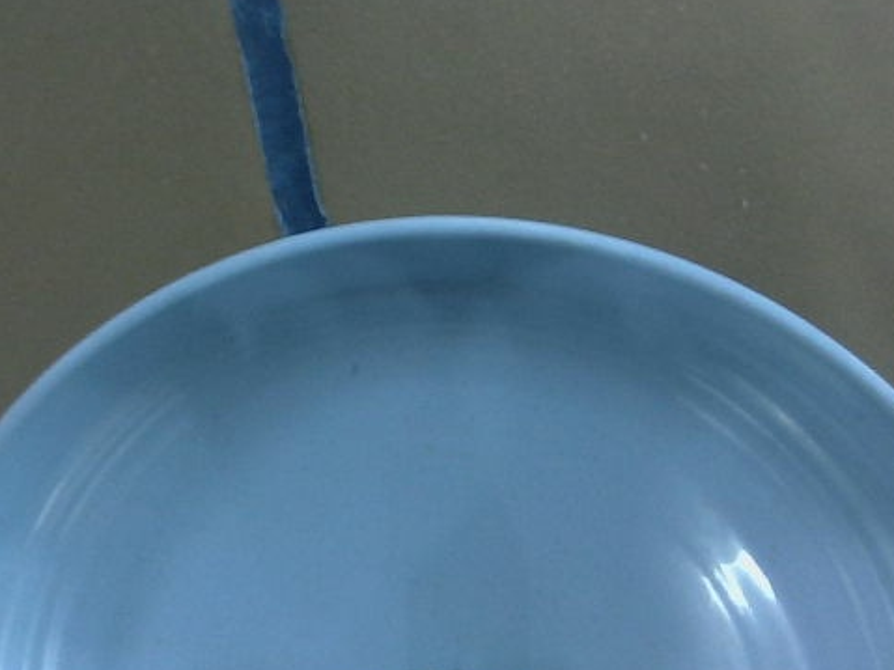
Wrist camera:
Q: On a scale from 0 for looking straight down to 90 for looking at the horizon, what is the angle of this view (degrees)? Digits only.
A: 6
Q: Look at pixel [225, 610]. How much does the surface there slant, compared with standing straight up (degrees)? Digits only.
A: 88
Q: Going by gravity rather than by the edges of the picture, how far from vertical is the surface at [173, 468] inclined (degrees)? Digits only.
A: 68
